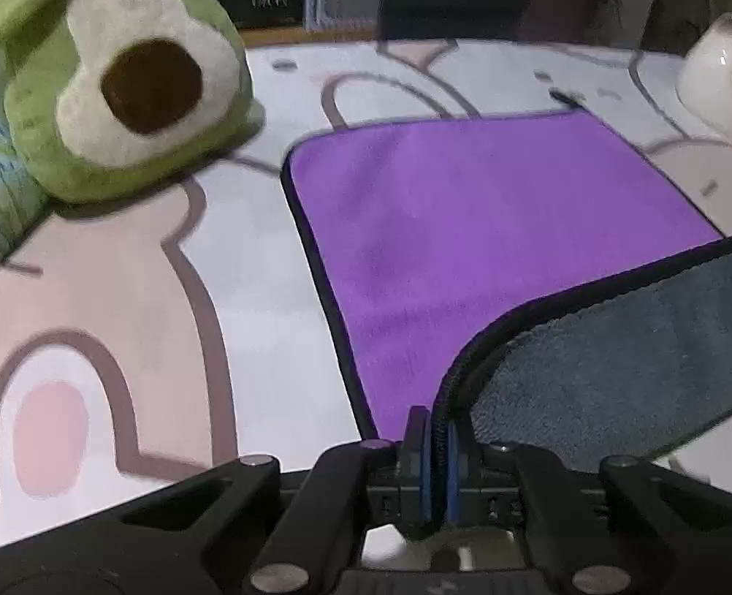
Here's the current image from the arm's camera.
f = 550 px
Question: Compute the norm of the vector from the spot at pixel x=164, y=290 to the spot at pixel x=56, y=178. (in mm) No need to be exact. Use a full sentence.
Answer: The segment joining the spot at pixel x=164, y=290 and the spot at pixel x=56, y=178 has a length of 103 millimetres.

Question: What's the depth to the spot at pixel x=707, y=441 in mm? No need to be exact. Use a full sentence.
Answer: The spot at pixel x=707, y=441 appears at a camera distance of 222 millimetres.

Question: the spot at pixel x=581, y=245 further from lens than the spot at pixel x=559, y=142
Answer: no

